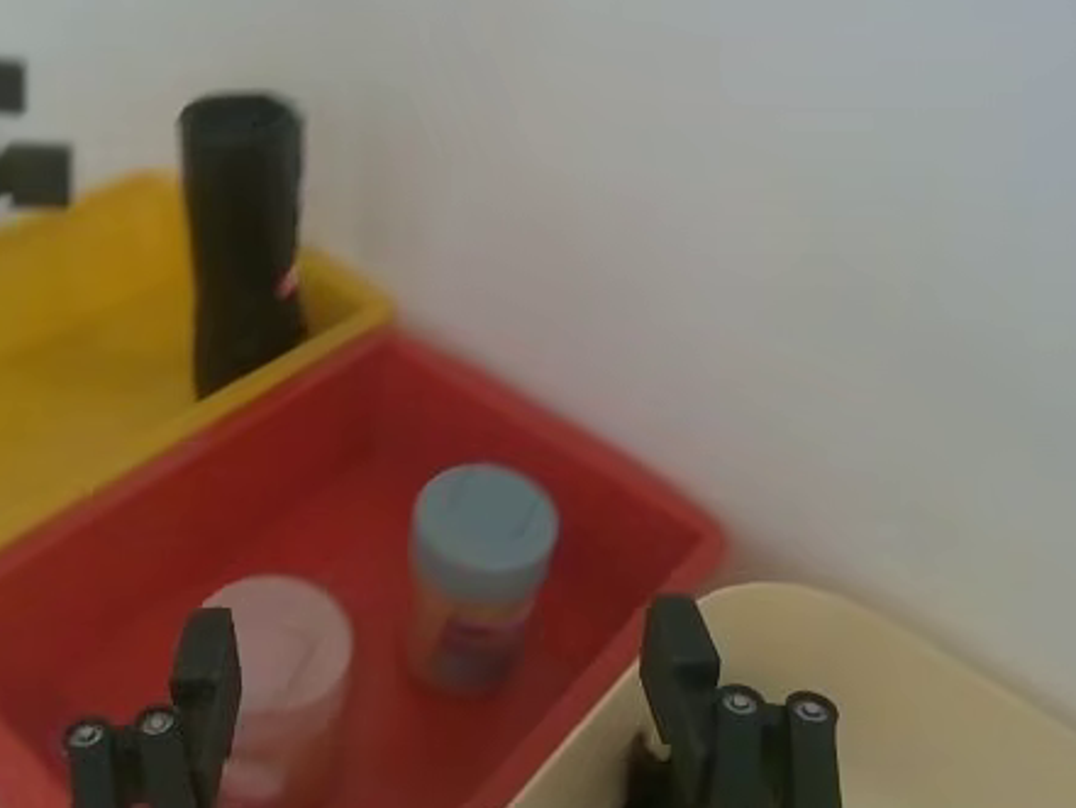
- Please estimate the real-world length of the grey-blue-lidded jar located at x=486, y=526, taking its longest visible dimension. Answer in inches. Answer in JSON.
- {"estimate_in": 3.4}
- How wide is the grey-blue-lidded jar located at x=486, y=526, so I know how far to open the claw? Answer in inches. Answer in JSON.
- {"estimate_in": 1.7}
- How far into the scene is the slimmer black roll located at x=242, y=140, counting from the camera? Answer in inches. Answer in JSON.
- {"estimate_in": 13.6}
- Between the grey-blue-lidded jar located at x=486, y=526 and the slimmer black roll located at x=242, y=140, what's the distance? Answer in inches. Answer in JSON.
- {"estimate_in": 6.4}
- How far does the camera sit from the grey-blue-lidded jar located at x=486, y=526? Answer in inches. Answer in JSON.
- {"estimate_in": 12.8}
